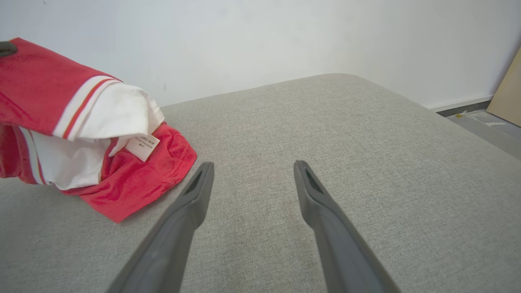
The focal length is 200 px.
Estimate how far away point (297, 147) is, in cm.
24.2
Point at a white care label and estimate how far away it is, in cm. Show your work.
Pixel: (141, 145)
Opposite edges: (134, 154), (148, 135)
Apparent size = √((148 - 134)² + (154 - 135)²) = 24 px
Real size ≈ 2.5 cm
Distance = focal length · real size / apparent size = 200 · 2.5 / 24 = 20.8 cm
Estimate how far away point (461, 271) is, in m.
0.14
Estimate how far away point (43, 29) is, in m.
0.44
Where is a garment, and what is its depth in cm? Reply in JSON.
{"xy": [82, 154], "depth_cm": 19.3}
